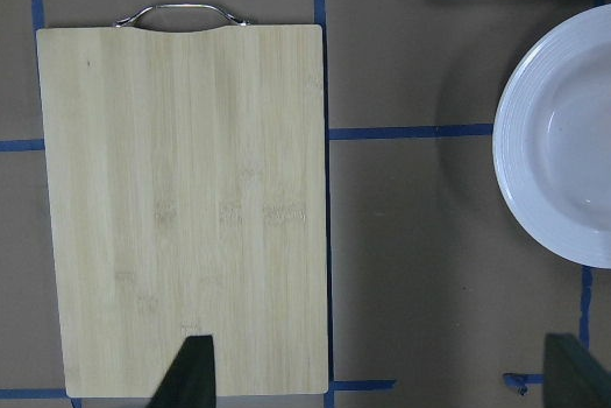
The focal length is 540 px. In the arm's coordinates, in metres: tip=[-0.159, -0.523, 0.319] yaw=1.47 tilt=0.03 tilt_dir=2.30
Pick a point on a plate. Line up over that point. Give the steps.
Plate: at (597, 202)
Where the gripper would land: (342, 186)
Error right in the image ~ 0.225 m
Error up in the image ~ -0.018 m
Image right, in the arm's axes = (cos(yaw), sin(yaw)) = (cos(1.47), sin(1.47)) = (0.101, 0.995)
Image up, in the arm's axes = (-sin(yaw), cos(yaw)) = (-0.995, 0.101)
Move = error right * image right + error up * image up = 0.225 * (0.101, 0.995) + (-0.018) * (-0.995, 0.101) = (0.041, 0.222) m
New position = tip + move = (-0.159, -0.523) + (0.041, 0.222) = (-0.118, -0.301) m
Length of the move = sqrt(0.041**2 + 0.222**2) = 0.226 m
Lined up before the move (within 0.02 m)? 0.226 >= 0.02, so no
